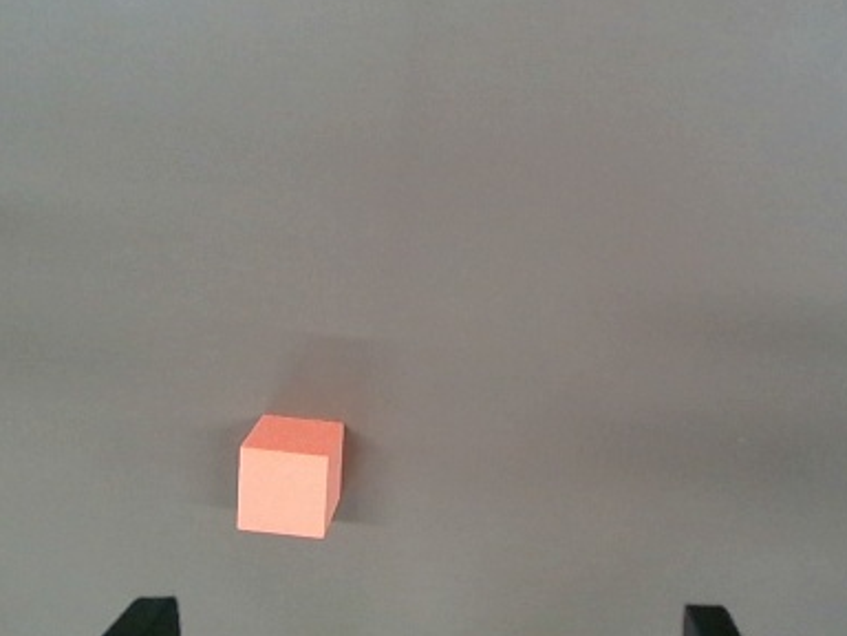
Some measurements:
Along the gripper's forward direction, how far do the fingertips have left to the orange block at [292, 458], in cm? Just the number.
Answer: 40.2
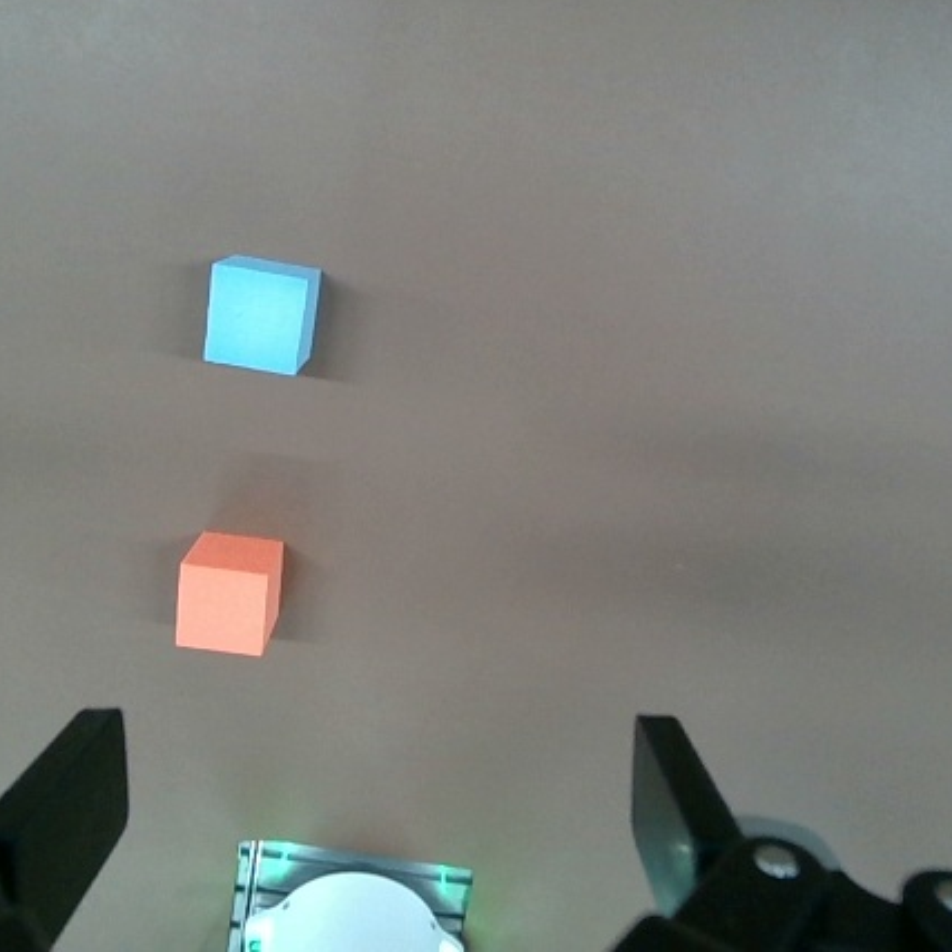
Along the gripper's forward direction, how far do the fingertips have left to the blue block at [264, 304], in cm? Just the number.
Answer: 38.3
